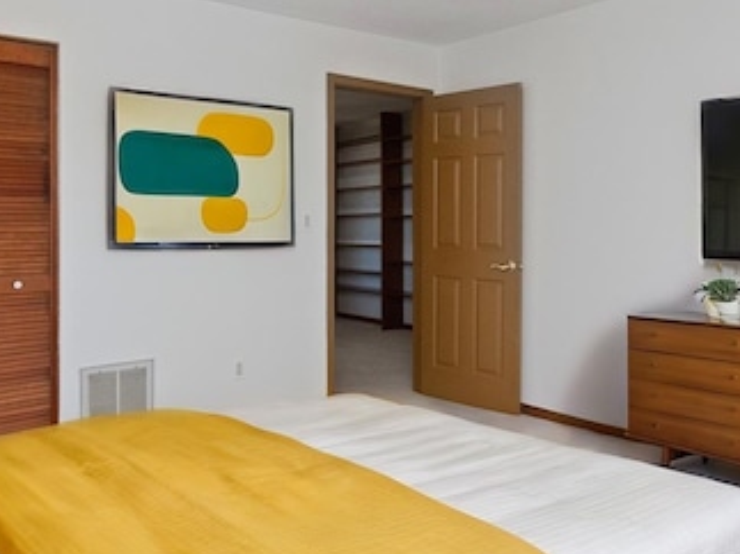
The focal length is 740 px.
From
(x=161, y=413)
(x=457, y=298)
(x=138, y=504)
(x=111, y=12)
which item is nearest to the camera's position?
(x=138, y=504)

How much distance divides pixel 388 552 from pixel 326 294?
3549 millimetres

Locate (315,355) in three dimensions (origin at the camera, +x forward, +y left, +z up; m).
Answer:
(4.96, 0.36, -0.51)

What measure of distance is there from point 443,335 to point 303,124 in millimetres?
1846

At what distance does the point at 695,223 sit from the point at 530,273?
3.81 ft

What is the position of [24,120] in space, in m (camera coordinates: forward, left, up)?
(3.75, 1.79, 0.81)

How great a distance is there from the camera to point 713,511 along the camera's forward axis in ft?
5.99

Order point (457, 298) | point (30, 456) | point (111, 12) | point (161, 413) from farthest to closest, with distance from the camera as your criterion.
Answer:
point (457, 298), point (111, 12), point (161, 413), point (30, 456)

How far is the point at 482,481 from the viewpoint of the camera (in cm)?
197

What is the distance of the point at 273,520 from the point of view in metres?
1.65

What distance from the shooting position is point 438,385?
553cm

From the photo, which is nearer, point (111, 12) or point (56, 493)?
point (56, 493)

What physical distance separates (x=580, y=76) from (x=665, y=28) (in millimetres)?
585

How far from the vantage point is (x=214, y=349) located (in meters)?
4.49

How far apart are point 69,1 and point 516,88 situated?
9.03ft

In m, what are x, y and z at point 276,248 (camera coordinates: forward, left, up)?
(4.73, 0.60, 0.19)

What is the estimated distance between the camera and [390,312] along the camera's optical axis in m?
8.68

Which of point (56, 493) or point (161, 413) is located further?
point (161, 413)

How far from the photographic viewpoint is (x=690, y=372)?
3630 millimetres

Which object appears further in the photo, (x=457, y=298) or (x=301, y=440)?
(x=457, y=298)

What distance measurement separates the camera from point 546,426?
4.73m

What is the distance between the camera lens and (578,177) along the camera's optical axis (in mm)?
4603

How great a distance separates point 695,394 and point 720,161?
1217 mm
